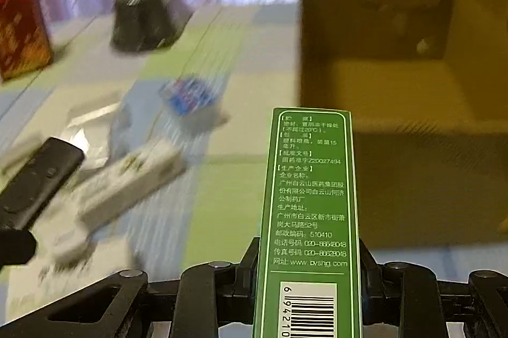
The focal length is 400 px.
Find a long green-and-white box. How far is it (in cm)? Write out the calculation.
Pixel: (307, 285)
Endpoints: (261, 233), (358, 233)
Size in pixels = 358 − 261 = 97 px
Real size ≈ 2.6 cm
Depth = focal length × real size ÷ size in pixels = 400 × 2.6 ÷ 97 = 10.7 cm
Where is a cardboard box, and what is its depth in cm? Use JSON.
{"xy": [465, 139], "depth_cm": 24.8}
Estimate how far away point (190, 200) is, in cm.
37.4
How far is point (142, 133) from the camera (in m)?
0.455
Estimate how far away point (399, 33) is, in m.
0.541
